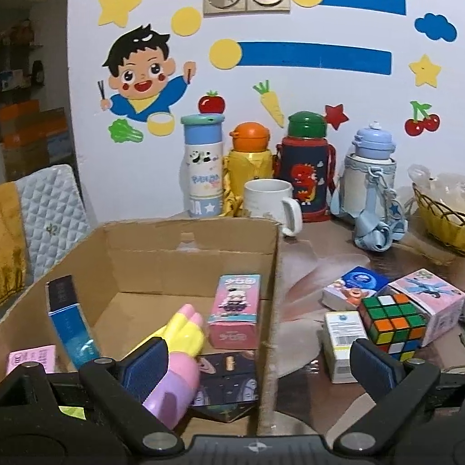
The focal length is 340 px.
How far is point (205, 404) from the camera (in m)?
0.233
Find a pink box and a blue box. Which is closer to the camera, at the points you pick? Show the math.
Pink box: pixel (233, 320), depth ≈ 30.6 cm
Blue box: pixel (64, 308), depth ≈ 21.3 cm
Compare the depths: 21.3 < 30.6
Answer: blue box
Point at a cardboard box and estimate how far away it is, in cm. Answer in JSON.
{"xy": [437, 299], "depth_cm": 32.4}
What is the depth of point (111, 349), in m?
0.319
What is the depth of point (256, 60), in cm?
57.4
